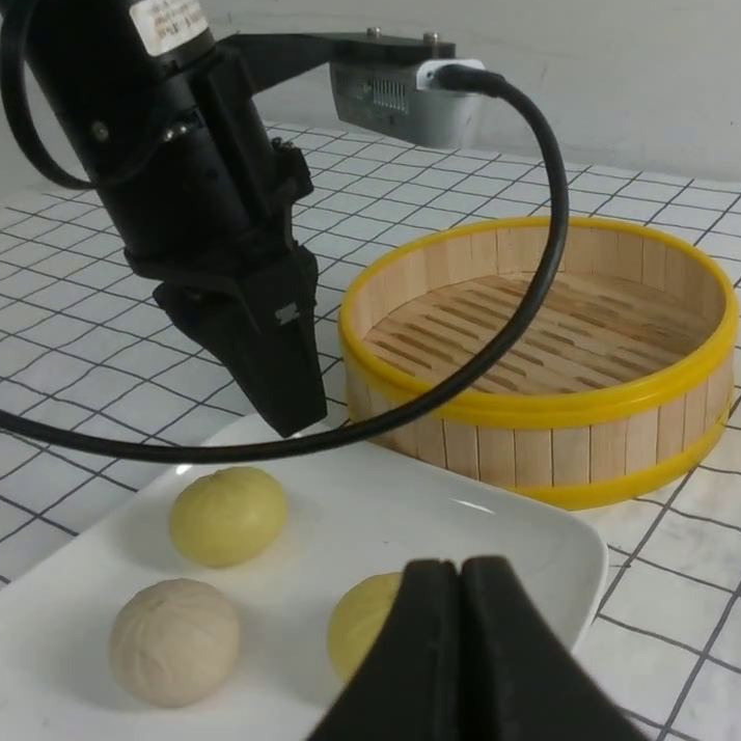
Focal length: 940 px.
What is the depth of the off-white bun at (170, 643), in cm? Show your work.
Actual span ~ 5.1 cm
Endpoints: (108, 643), (239, 643)
Span in the image = 239 - 108 = 131 px
Depth = focal length * actual span / span in the image = 940 * 5.1 / 131 = 36.6 cm
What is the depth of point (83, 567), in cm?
44.5
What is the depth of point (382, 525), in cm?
46.0
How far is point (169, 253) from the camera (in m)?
0.31
